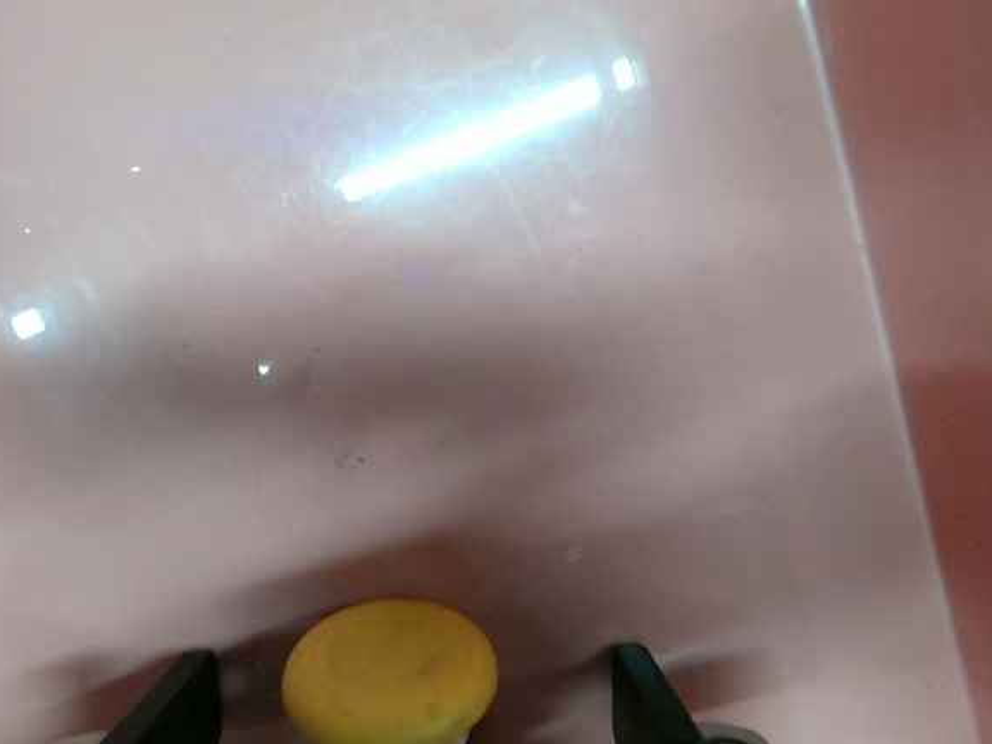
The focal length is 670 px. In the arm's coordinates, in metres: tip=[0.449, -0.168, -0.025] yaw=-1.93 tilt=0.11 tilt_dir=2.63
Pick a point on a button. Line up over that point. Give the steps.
Button: at (391, 681)
Spot straight below the gripper: (418, 658)
Gap right in the picture ≈ -0.002 m
Gap up in the picture ≈ 0.019 m (measured parallel to the ground, though from here the point appears below the landing spot)
Picture right, in the arm's axes = (cos(yaw), sin(yaw)) = (cos(-1.93), sin(-1.93)) = (-0.352, -0.936)
Picture up, in the arm's axes = (-sin(yaw), cos(yaw)) = (0.936, -0.352)
Move = gap right × picture right + gap up × picture up = -0.002 × (-0.352, -0.936) + 0.019 × (0.936, -0.352) = (0.018, -0.005) m
Goal = tip + move = (0.449, -0.168) + (0.018, -0.005) = (0.467, -0.173) m
Distance to move = √(0.018² + (-0.005)²) = 0.019 m
Lined up before the move (within 0.02 m)? 0.019 < 0.02, so yes
